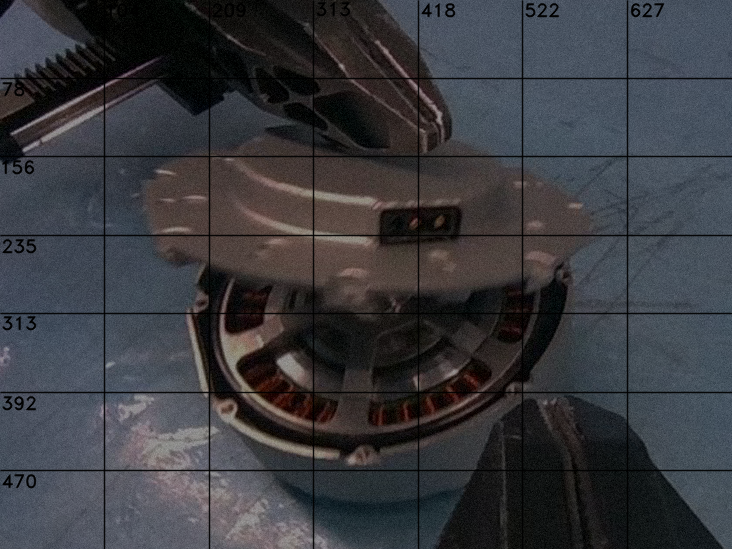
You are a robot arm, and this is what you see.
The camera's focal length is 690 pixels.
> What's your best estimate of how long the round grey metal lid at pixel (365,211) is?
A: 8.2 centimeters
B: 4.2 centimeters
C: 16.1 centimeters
A
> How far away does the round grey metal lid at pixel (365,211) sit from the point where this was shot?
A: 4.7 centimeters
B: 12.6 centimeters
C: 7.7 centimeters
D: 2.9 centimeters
B
